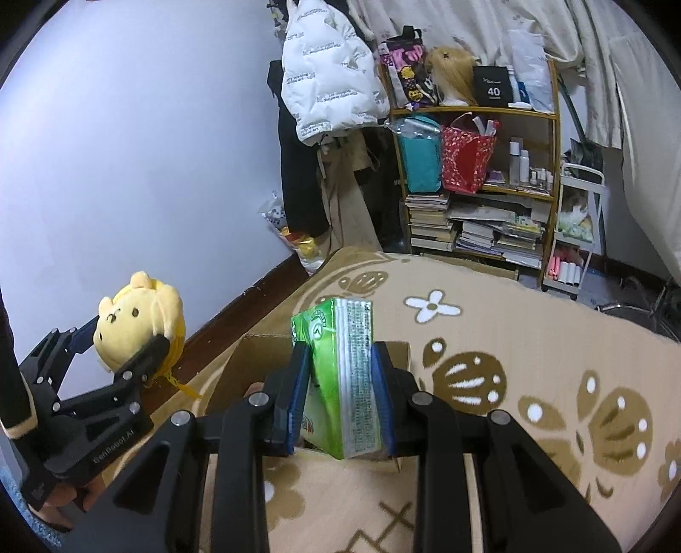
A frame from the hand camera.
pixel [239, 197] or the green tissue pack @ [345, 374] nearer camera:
green tissue pack @ [345, 374]
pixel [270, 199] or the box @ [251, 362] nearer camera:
box @ [251, 362]
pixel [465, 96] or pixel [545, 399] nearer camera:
pixel [545, 399]
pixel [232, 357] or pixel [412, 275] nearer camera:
pixel [232, 357]
